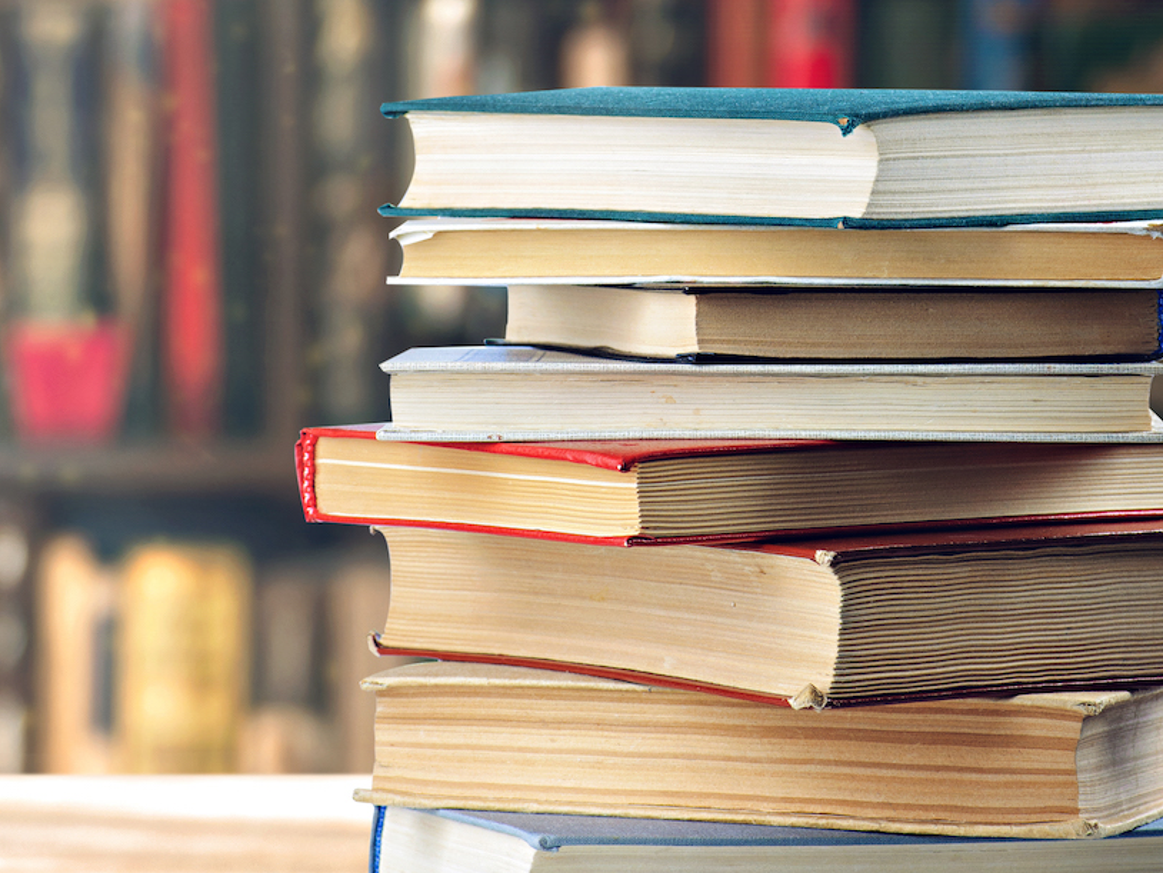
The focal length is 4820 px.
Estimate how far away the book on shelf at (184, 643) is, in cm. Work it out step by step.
Endpoints: (185, 542), (181, 772)
Real size ≈ 13.1 cm
Size in the image = √((185 - 181)² + (772 - 542)²) = 230 px
Distance from the camera = focal length × real size / size in the image = 4820 × 13.1 / 230 = 274.5 cm
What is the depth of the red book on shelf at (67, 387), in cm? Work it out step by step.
Endpoints: (67, 320), (67, 441)
Real size ≈ 6.7 cm
Size in the image = 441 - 320 = 121 px
Distance from the camera = focal length × real size / size in the image = 4820 × 6.7 / 121 = 266.9 cm
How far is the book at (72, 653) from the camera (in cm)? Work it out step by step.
Endpoints: (78, 535), (75, 774)
Real size ≈ 13.5 cm
Size in the image = √((78 - 75)² + (774 - 535)²) = 239 px
Distance from the camera = focal length × real size / size in the image = 4820 × 13.5 / 239 = 272.3 cm
